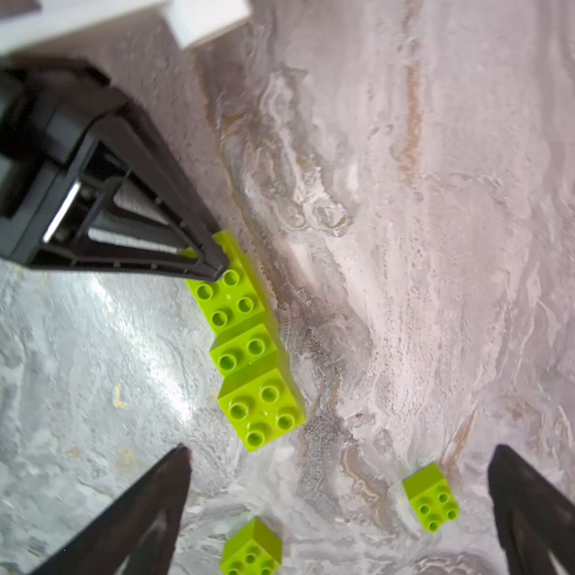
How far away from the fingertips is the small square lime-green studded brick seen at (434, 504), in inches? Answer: about 7.8 inches
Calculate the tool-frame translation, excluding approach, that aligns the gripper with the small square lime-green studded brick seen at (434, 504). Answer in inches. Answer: right: 2.9 inches, down: 6.4 inches
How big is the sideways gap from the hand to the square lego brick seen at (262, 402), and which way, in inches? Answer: left: 1.4 inches
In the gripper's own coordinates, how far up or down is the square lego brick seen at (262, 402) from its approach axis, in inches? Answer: down: 1.2 inches
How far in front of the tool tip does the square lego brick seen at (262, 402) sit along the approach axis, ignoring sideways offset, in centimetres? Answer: about 5.2 centimetres
